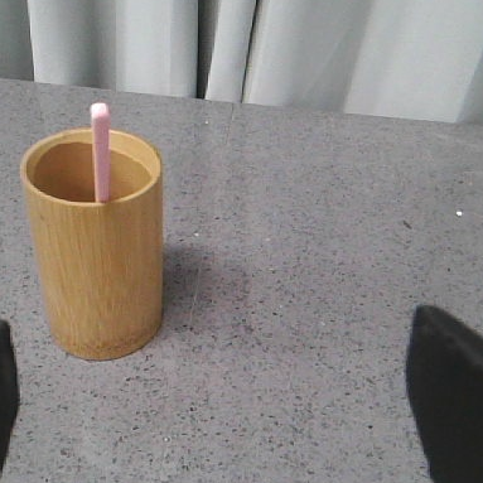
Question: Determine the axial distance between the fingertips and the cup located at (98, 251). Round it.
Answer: 21 centimetres more.

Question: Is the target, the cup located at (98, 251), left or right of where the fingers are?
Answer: Left!

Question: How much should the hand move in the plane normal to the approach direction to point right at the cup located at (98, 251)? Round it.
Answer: The gripper should go 7 centimetres left and 8 centimetres down.

